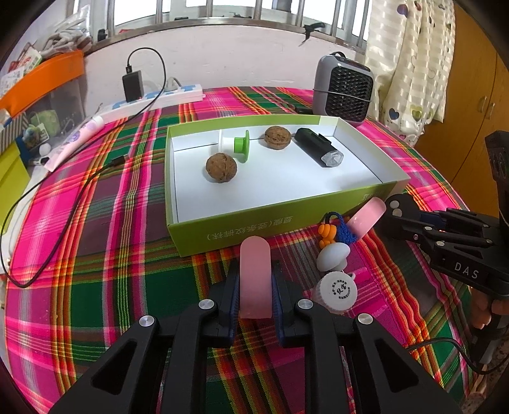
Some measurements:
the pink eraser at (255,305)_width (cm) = 1.7
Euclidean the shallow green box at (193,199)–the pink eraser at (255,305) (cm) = 10.6
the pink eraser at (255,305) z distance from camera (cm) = 9.4
